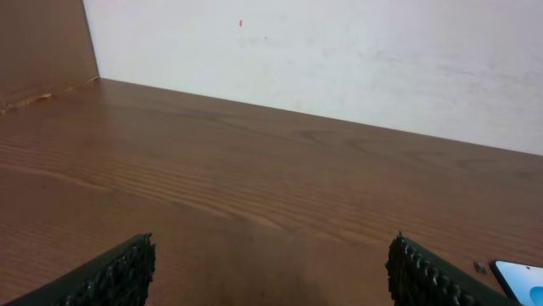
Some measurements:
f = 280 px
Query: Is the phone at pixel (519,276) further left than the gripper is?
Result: no
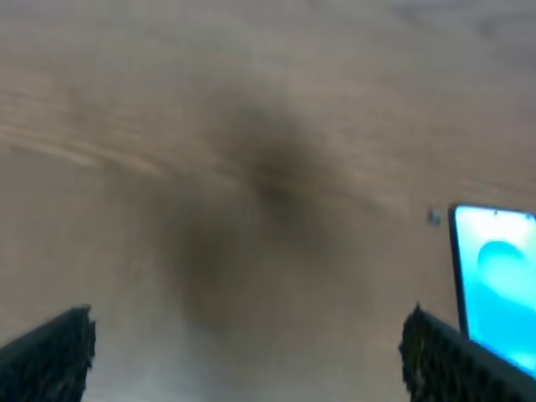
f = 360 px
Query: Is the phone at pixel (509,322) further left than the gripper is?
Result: no
